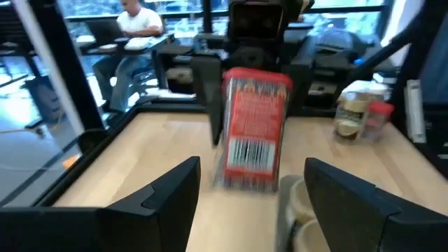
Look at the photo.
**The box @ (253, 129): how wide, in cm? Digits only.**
4.0

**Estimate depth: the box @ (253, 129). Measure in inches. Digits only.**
5.9

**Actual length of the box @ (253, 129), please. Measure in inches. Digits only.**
3.0

